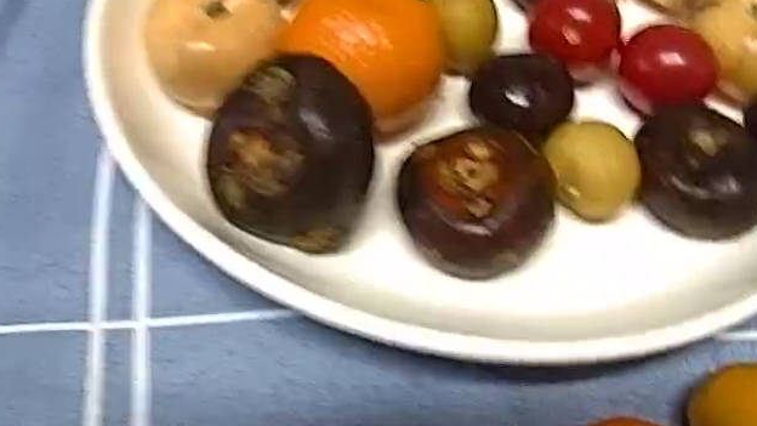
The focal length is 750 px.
Is the dark fruit @ (476, 192) narrow enough to fit between fingers that open to 2.4 centimeters? Return JSON. Answer: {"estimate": false}
Which side of the image would the dark fruit @ (476, 192) move toward on its way to the white plate @ (618, 290), the left or the right? Return JSON. Answer: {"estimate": "right"}
To drag the dark fruit @ (476, 192) across to the white plate @ (618, 290), does it go up or down in the image? Return JSON. Answer: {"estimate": "down"}
